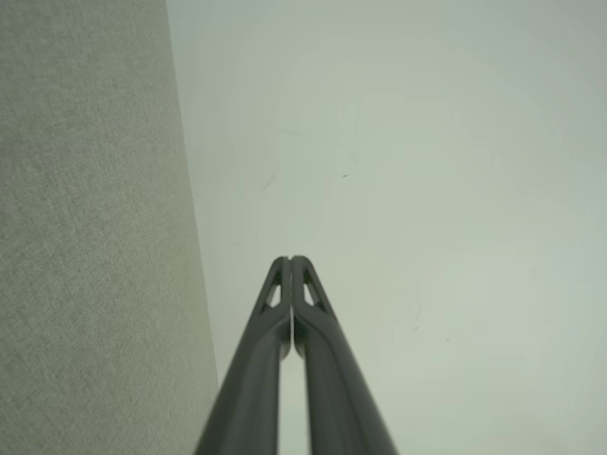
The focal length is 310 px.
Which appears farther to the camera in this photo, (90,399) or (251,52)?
(251,52)

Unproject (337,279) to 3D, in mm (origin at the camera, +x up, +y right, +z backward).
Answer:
(-124, 80, -755)

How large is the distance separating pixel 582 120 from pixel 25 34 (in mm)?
780

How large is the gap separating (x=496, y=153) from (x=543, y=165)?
0.098 m

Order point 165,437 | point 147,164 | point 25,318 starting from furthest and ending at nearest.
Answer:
point 165,437, point 147,164, point 25,318

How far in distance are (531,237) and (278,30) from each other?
2.162 feet

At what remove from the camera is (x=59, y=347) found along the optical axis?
14.5 centimetres

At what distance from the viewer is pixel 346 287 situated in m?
0.765

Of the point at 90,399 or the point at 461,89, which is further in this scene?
the point at 461,89

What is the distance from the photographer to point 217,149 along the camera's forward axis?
0.599 metres

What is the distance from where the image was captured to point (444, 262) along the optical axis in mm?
716

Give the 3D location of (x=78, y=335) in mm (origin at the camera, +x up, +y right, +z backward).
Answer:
(-59, -122, -159)

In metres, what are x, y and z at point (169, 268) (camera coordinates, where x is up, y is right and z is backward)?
(-0.038, -0.124, -0.278)

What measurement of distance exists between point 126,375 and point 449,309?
746 millimetres

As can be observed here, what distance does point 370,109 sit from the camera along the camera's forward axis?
572mm

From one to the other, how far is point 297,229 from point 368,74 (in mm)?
336

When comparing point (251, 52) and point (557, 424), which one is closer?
point (251, 52)

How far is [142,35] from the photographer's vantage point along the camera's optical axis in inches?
8.77

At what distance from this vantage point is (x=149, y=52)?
23.6cm

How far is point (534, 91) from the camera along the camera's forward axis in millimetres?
549

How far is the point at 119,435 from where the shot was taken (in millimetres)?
201

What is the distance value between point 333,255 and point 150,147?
538mm

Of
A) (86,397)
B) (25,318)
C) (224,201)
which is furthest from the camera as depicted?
(224,201)
